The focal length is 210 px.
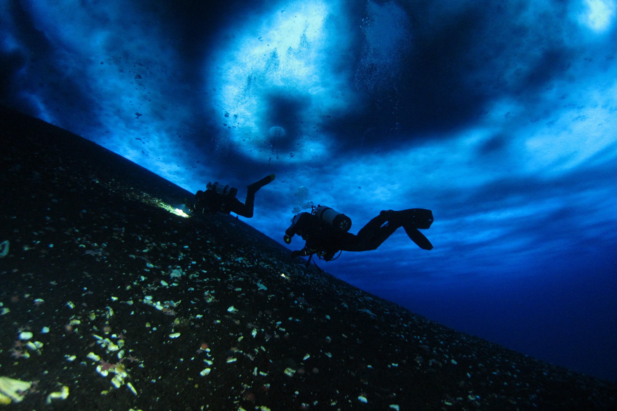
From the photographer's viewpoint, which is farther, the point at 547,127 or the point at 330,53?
the point at 547,127

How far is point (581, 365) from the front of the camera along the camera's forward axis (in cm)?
6431

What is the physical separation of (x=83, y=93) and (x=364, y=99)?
17.7 meters

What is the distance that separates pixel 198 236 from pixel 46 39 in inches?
639

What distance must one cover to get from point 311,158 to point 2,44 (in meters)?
19.9

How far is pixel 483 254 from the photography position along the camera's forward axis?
41.3 m

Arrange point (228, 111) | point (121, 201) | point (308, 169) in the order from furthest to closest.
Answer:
point (308, 169) → point (228, 111) → point (121, 201)

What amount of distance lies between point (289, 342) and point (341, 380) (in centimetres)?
94

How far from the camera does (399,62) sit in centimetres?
1027

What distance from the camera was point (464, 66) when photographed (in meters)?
10.1

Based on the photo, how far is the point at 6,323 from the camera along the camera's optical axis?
8.10 feet

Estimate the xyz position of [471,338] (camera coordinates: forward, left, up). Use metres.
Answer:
(5.70, -4.34, -3.55)

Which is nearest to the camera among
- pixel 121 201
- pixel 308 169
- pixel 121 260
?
pixel 121 260

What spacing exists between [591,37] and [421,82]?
722 centimetres

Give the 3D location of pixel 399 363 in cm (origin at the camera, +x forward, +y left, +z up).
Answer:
(361, -155, -269)

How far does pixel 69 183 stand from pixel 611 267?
10624 cm

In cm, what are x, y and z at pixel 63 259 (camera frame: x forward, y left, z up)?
(363, 417, -92)

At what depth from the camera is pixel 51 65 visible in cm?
1292

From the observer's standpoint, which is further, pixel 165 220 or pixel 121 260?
pixel 165 220

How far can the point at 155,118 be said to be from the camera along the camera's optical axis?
14289 mm

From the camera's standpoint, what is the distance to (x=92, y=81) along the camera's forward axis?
13008mm

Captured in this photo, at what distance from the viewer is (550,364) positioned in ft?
16.0

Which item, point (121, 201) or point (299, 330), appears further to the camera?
point (121, 201)
